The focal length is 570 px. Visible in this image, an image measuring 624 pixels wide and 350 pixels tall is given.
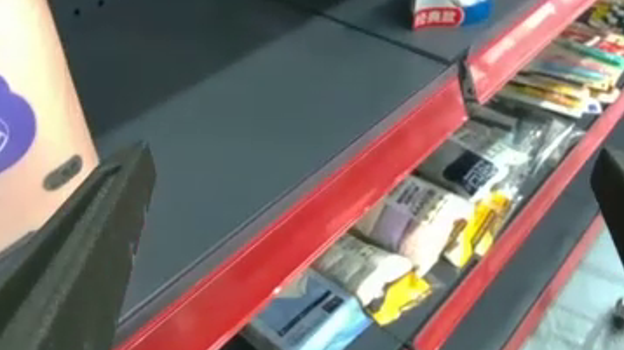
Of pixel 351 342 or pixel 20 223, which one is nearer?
pixel 20 223

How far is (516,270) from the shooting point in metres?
1.261

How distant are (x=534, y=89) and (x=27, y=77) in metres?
1.012

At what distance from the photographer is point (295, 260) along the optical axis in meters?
0.357

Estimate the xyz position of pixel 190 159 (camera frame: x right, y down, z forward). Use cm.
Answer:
(-8.0, -1.0, 38.4)

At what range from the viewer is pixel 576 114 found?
1.069 meters

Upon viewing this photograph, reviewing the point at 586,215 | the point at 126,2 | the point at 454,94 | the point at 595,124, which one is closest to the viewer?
the point at 454,94

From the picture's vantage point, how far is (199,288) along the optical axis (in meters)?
0.312

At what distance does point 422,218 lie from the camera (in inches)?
31.97

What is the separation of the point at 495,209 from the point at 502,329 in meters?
0.436

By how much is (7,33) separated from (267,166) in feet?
0.535

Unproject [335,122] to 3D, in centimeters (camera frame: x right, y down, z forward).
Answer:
(1.7, -3.6, 40.4)

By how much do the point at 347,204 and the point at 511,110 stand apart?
0.730m

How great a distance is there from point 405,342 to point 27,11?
61.3cm

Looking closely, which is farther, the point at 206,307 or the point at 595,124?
the point at 595,124

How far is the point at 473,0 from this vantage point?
0.492m

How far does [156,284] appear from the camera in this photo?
1.004ft

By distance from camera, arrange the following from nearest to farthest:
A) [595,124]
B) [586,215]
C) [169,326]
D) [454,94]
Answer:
1. [169,326]
2. [454,94]
3. [595,124]
4. [586,215]

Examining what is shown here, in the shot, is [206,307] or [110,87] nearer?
[206,307]

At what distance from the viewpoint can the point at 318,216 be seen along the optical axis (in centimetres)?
36.5

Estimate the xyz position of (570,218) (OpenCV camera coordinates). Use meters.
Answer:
(0.633, 0.107, 1.372)

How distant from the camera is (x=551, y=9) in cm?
55.4

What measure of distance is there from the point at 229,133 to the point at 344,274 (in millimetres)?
420
